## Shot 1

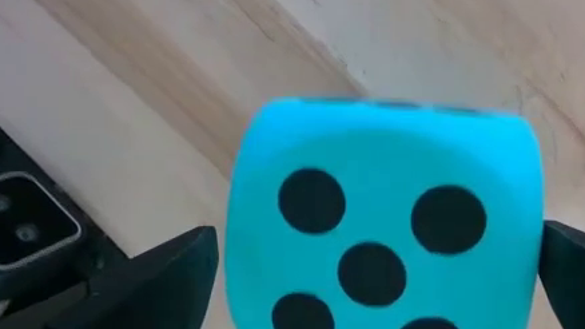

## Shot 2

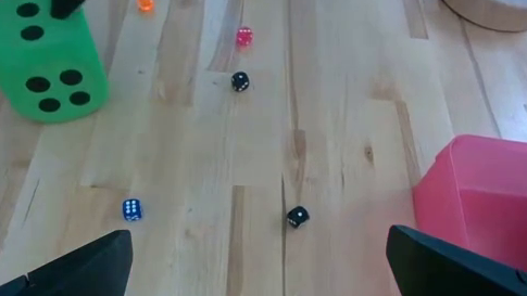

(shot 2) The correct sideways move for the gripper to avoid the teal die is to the right.
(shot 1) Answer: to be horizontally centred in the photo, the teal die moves left.
